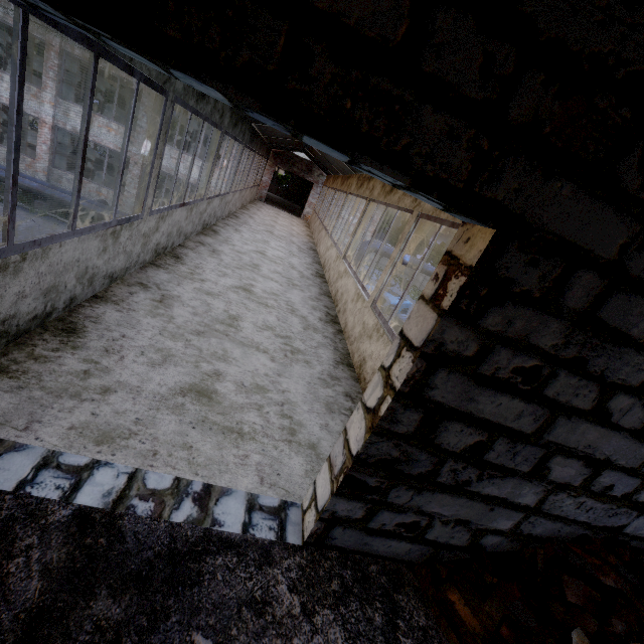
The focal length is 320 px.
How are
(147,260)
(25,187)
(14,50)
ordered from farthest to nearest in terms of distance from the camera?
1. (25,187)
2. (147,260)
3. (14,50)

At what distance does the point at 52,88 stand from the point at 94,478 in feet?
74.3

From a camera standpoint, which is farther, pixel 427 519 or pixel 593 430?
pixel 427 519

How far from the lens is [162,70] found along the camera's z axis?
125 centimetres

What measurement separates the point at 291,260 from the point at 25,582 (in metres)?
8.33

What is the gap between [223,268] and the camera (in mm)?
6309

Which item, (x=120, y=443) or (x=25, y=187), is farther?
(x=25, y=187)

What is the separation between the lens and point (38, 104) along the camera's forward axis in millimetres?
16594

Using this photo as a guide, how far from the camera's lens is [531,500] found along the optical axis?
7.01ft

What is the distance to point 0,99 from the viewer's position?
53.8 ft

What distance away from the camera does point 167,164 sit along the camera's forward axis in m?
18.2

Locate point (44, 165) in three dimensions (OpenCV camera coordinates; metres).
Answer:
(-15.11, -8.53, 17.55)

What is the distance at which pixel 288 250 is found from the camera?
33.8ft

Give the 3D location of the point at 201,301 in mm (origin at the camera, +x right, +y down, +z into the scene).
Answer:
(-1745, -299, 4672)

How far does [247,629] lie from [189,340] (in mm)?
2701

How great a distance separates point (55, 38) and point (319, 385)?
22397 mm

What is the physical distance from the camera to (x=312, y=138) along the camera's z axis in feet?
3.90

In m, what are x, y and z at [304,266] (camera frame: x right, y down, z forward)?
(-0.51, -1.60, 9.25)

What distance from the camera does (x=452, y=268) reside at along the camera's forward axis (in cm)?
158

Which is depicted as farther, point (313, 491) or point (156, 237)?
point (156, 237)

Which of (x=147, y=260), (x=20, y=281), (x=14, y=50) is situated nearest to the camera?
(x=14, y=50)

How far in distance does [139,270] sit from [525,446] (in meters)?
5.03

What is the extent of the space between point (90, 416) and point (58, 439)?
25cm
